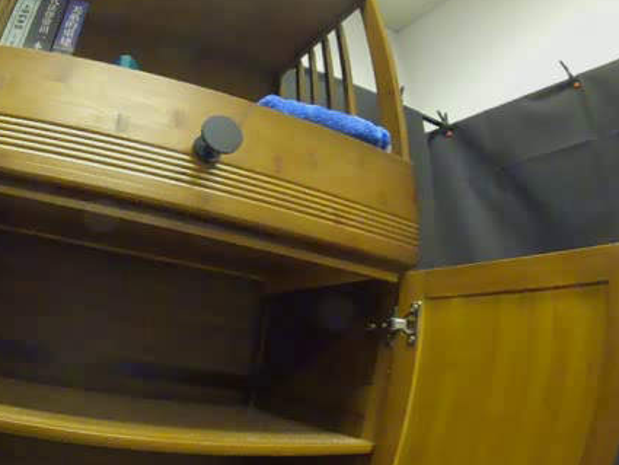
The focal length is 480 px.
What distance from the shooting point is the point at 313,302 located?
703 millimetres

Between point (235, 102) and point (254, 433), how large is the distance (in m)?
0.405

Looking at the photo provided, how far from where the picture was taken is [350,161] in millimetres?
540

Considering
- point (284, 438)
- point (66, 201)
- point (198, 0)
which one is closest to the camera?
point (66, 201)

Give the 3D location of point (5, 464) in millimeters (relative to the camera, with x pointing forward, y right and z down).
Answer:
(533, -442, 427)

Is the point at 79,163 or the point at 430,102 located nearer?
the point at 79,163

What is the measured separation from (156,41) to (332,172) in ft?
1.969

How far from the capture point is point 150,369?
696 mm

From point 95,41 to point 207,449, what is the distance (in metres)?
0.832

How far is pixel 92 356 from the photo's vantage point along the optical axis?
644 millimetres

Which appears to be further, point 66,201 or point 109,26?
point 109,26

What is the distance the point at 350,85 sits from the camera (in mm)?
764

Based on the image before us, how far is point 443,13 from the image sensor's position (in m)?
1.946

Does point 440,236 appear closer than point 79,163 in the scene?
No

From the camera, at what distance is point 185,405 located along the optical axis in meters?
0.599

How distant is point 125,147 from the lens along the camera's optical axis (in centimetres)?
39.2

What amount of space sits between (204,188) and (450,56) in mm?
1820

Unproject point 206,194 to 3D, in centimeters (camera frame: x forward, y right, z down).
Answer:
(42.4, -9.5, -4.0)

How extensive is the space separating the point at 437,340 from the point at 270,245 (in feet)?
0.699

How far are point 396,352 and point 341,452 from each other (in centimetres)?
13.9

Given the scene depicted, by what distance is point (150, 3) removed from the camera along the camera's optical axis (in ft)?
2.519

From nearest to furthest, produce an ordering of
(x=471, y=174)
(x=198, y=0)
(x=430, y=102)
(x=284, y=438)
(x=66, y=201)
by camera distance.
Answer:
(x=66, y=201)
(x=284, y=438)
(x=198, y=0)
(x=471, y=174)
(x=430, y=102)

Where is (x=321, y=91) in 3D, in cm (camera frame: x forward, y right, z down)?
(87.9, 4.1, -30.4)
